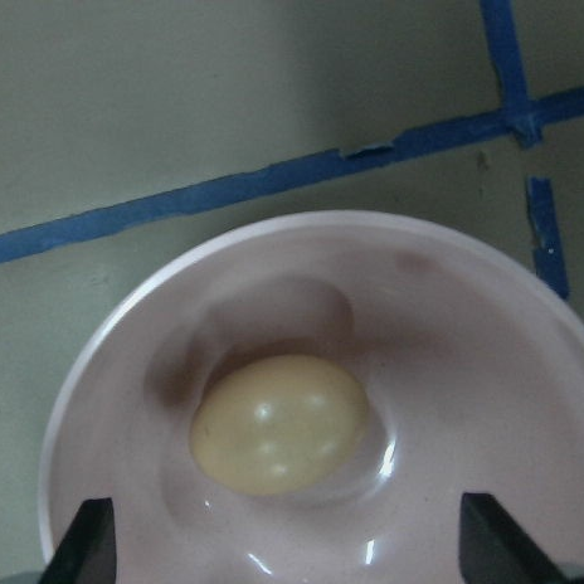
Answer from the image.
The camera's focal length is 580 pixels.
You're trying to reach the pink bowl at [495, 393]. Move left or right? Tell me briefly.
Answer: Should be right.
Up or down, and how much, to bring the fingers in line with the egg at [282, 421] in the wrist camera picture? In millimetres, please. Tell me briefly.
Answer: 20 mm up in the tool frame.
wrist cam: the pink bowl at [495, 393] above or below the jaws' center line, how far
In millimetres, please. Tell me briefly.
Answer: 28 mm up relative to the gripper axis.
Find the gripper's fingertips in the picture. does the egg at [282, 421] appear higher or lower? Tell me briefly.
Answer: The egg at [282, 421] is higher in the picture.
